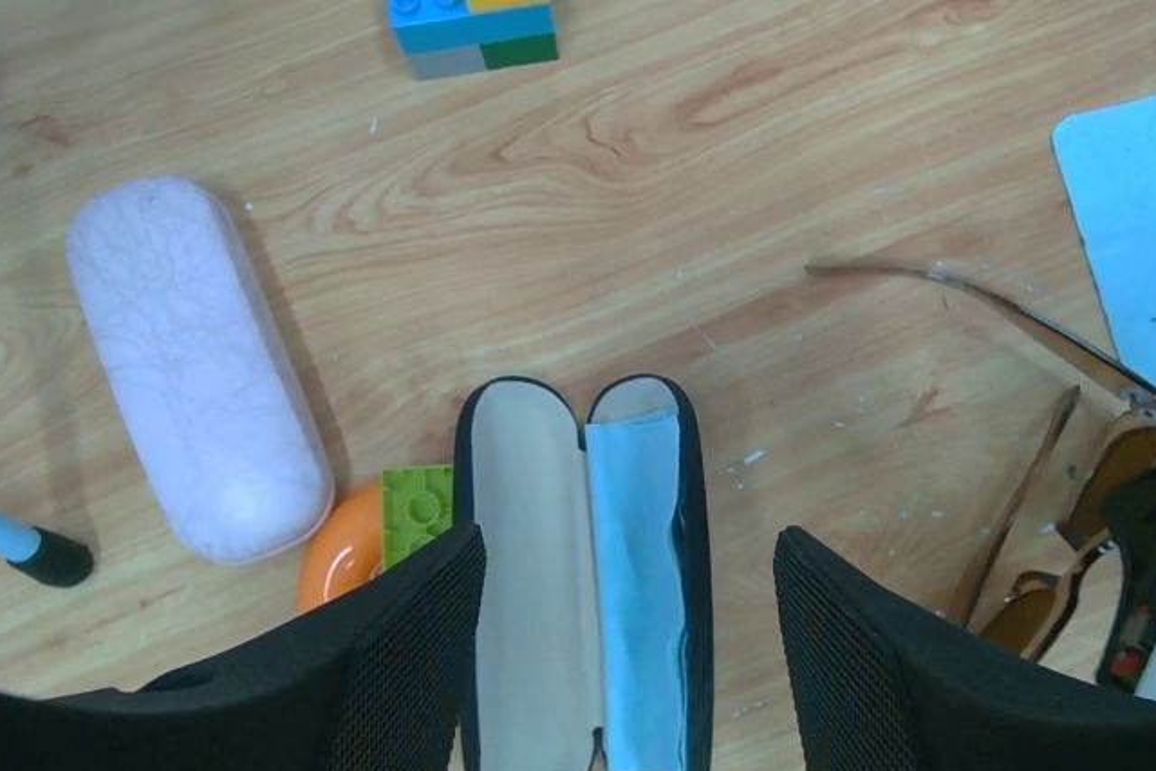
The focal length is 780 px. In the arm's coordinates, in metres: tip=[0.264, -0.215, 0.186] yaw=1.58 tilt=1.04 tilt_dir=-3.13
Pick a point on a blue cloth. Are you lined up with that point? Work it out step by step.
Blue cloth: at (633, 446)
Spot straight below the gripper: (629, 554)
Error right in the picture ~ 0.000 m
Error up in the picture ~ 0.041 m
Picture right, in the arm's axes = (cos(yaw), sin(yaw)) = (cos(1.58), sin(1.58)) = (-0.009, 1.000)
Picture up, in the arm's axes = (-sin(yaw), cos(yaw)) = (-1.000, -0.009)
Move = error right * picture right + error up * picture up = 0.000 * (-0.009, 1.000) + 0.041 * (-1.000, -0.009) = (-0.041, 0.000) m
Target = tip + move = (0.264, -0.215) + (-0.041, 0.000) = (0.223, -0.215) m
Distance to move = sqrt((-0.041)**2 + 0.000**2) = 0.041 m
Lined up (within 0.02 m)? 0.041 >= 0.02, so no
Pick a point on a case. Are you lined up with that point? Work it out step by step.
Case: at (564, 650)
Spot straight below the gripper: (629, 554)
Error right in the picture ~ -0.025 m
Error up in the picture ~ -0.038 m
Picture right, in the arm's axes = (cos(yaw), sin(yaw)) = (cos(1.58), sin(1.58)) = (-0.009, 1.000)
Picture up, in the arm's axes = (-sin(yaw), cos(yaw)) = (-1.000, -0.009)
Move = error right * picture right + error up * picture up = -0.025 * (-0.009, 1.000) + (-0.038) * (-1.000, -0.009) = (0.038, -0.025) m
Target = tip + move = (0.264, -0.215) + (0.038, -0.025) = (0.302, -0.240) m
Distance to move = sqrt(0.038**2 + (-0.025)**2) = 0.045 m
Lined up (within 0.02 m)? 0.045 >= 0.02, so no
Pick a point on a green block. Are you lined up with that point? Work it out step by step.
Green block: at (531, 49)
Spot straight below the gripper: (629, 554)
Error right in the picture ~ -0.046 m
Error up in the picture ~ 0.214 m
Picture right, in the arm's axes = (cos(yaw), sin(yaw)) = (cos(1.58), sin(1.58)) = (-0.009, 1.000)
Picture up, in the arm's axes = (-sin(yaw), cos(yaw)) = (-1.000, -0.009)
Move = error right * picture right + error up * picture up = -0.046 * (-0.009, 1.000) + 0.214 * (-1.000, -0.009) = (-0.214, -0.048) m
Target = tip + move = (0.264, -0.215) + (-0.214, -0.048) = (0.050, -0.263) m
Distance to move = sqrt((-0.214)**2 + (-0.048)**2) = 0.219 m
Lined up (within 0.02 m)? 0.219 >= 0.02, so no
